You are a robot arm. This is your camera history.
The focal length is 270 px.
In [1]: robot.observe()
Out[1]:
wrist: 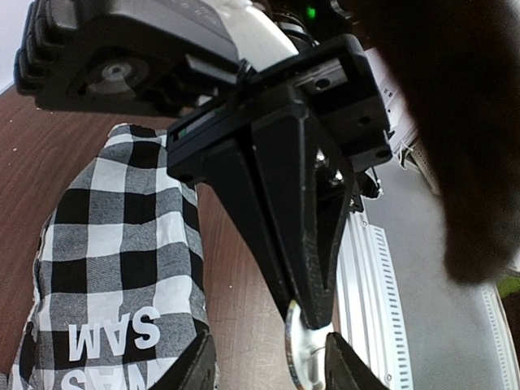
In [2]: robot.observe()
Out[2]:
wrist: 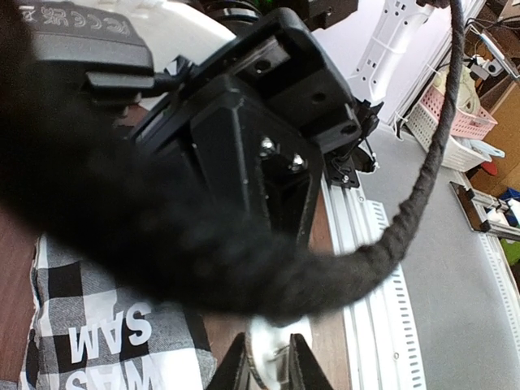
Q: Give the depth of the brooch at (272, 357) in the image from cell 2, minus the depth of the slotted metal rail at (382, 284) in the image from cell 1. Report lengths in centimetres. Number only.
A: -32.9
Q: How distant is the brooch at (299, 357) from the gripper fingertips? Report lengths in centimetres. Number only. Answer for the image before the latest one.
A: 1.5
